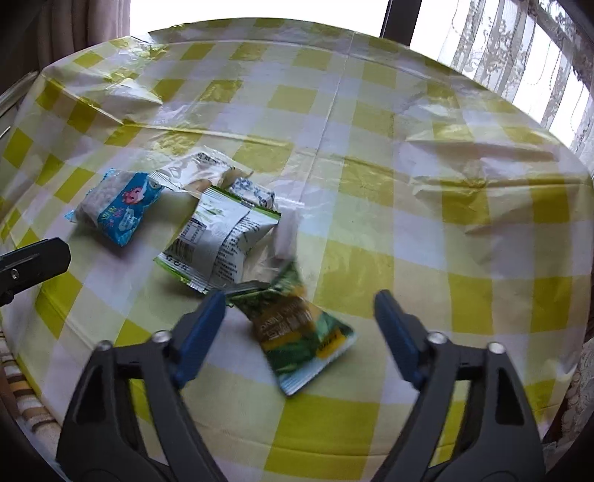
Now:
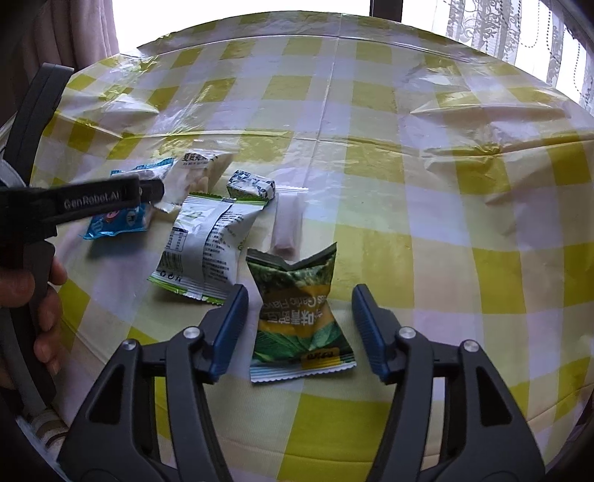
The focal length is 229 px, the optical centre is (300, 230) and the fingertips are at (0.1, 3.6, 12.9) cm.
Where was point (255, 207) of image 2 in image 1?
[271, 219]
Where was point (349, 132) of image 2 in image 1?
[346, 152]
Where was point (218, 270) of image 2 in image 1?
[227, 271]
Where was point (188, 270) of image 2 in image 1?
[198, 263]
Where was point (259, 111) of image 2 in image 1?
[263, 119]
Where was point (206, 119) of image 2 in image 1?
[210, 119]
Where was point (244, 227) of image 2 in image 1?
[257, 236]
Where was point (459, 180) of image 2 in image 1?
[443, 209]
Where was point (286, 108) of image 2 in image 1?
[289, 119]
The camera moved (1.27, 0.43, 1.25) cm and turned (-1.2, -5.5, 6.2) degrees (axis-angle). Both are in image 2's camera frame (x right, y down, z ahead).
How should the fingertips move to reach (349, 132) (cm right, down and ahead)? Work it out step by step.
In image 1: (346, 152)
Lens distortion: too large to triangulate
Depth by eye ≈ 21.7 cm
Right of the camera ≈ 5.0 cm
Down from the camera ≈ -10.1 cm
Offset = (right, down, depth) − fingertips = (5.0, -10.1, 21.7) − (0.1, 3.6, 12.9) = (4.9, -13.7, 8.8) cm
Between the fingers? no
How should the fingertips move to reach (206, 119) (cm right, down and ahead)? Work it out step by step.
In image 1: (210, 119)
Lens distortion: significant, but it mostly cancels in the depth
With the camera's turn undone = (210, 119) rotated by (1.2, 5.5, -6.2) degrees = (222, 126)
Parallax in x = 222 − 206 = 16 px
Pixels from centre = 222 − 300 = -78 px
Depth = (focal length × move right − pixels from centre × move ahead) ÷ parallax = (229 × 1.27 − (-78) × 1.25) ÷ 16 = (290.83 − (-97.5)) ÷ 16 = 388.33 ÷ 16 = 24.3 cm
Right of the camera ≈ -11.7 cm
Down from the camera ≈ -13.9 cm
Offset = (right, down, depth) − fingertips = (-11.7, -13.9, 24.3) − (0.1, 3.6, 12.9) = (-11.8, -17.5, 11.4) cm
Between the fingers? no
